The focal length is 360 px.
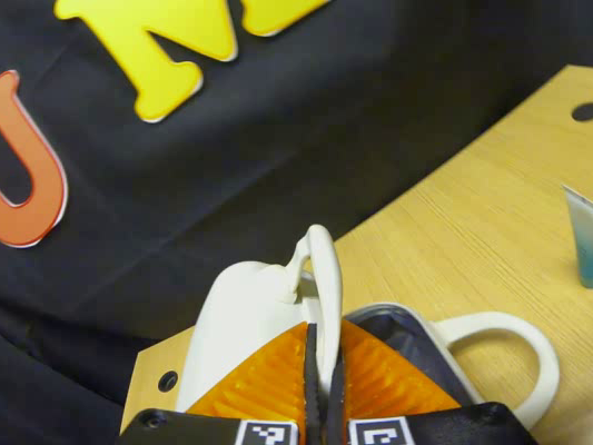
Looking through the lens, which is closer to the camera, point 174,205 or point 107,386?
point 174,205

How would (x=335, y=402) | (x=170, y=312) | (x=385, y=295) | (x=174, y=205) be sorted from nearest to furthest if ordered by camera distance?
(x=335, y=402) < (x=385, y=295) < (x=174, y=205) < (x=170, y=312)

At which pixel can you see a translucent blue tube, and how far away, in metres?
[590,237], 0.194 metres

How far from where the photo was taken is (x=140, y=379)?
0.546 m

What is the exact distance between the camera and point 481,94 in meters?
0.459

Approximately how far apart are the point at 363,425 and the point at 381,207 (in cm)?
49.3

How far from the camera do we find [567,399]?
0.583 ft

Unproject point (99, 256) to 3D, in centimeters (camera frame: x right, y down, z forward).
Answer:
(-33.2, 7.6, 52.9)

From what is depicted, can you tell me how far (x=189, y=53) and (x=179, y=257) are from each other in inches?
13.60

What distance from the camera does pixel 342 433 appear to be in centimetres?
7.5

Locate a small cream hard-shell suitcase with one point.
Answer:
[250,314]

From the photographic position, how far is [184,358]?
0.544m

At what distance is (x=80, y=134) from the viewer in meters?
0.434

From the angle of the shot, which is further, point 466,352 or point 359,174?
point 359,174

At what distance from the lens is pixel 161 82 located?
0.405 m

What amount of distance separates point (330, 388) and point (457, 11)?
54.1cm

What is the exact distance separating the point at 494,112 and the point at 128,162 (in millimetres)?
576

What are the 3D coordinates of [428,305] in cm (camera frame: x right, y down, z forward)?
(14.2, 10.8, 36.0)

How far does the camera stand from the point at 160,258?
0.540 meters
